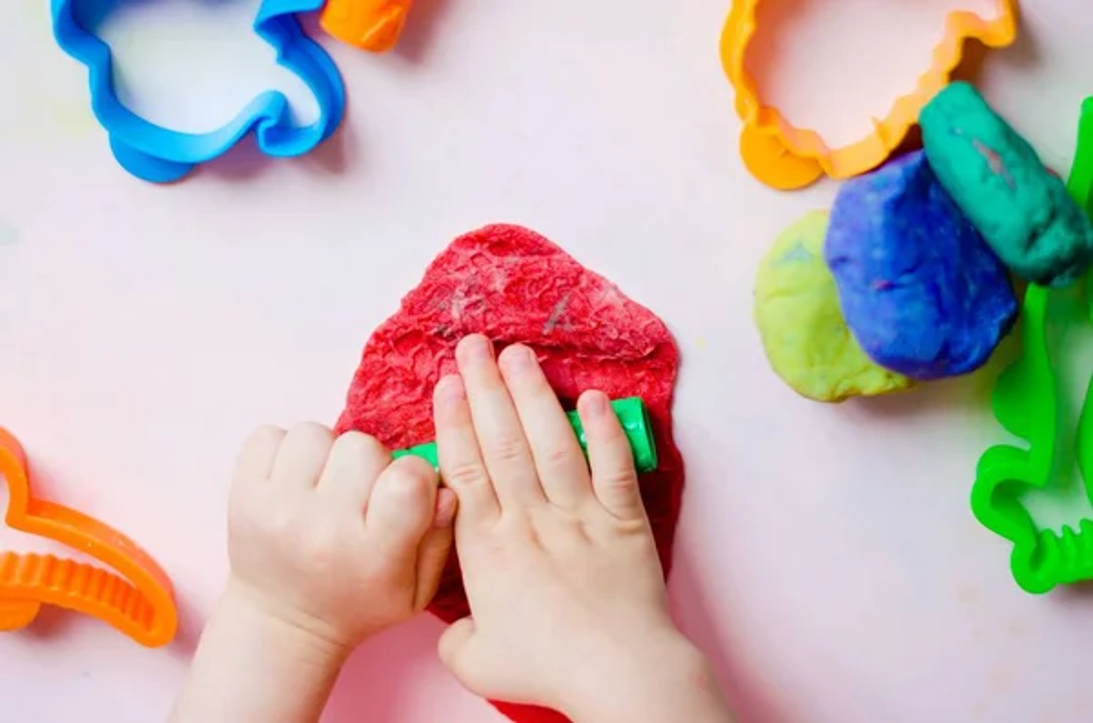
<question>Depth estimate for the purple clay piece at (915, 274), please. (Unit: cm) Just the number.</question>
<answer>43.8</answer>
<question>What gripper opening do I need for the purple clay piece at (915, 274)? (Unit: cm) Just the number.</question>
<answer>4.0</answer>
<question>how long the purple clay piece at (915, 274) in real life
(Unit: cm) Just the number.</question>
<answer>5.7</answer>
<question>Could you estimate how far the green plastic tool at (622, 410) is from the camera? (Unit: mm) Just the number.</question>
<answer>466</answer>
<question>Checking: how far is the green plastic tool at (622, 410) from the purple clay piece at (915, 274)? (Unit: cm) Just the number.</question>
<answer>8.6</answer>
